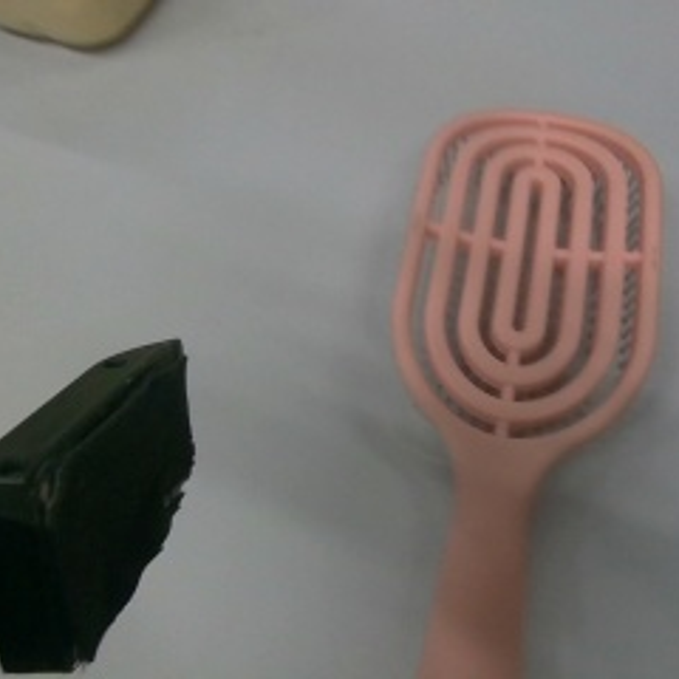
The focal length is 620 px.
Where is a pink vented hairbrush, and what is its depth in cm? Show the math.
Pixel: (530, 275)
Edges: (410, 391), (627, 402)
Size in the image = √((627 - 410)² + (402 - 391)²) = 217 px
Real size ≈ 5.8 cm
Depth = focal length × real size / size in the image = 620 × 5.8 / 217 = 16.6 cm
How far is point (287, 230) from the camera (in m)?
0.23
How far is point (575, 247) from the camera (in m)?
0.18
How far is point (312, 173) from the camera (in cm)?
23.4
